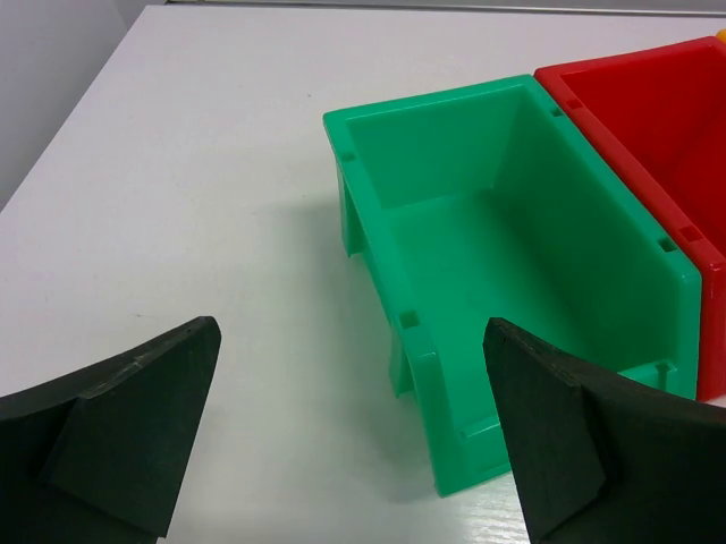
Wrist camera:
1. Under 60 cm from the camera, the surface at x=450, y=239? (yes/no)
Yes
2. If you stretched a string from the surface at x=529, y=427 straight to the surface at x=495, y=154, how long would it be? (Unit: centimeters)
Approximately 21.0 cm.
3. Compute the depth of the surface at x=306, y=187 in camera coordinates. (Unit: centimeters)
I'd say 31.4 cm.
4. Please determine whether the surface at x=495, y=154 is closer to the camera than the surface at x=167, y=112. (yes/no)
Yes
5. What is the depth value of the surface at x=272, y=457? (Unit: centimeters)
21.3 cm from the camera.
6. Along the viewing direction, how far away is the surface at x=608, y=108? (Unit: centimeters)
I'd say 27.3 cm.
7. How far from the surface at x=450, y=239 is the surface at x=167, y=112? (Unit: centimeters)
About 26.6 cm.
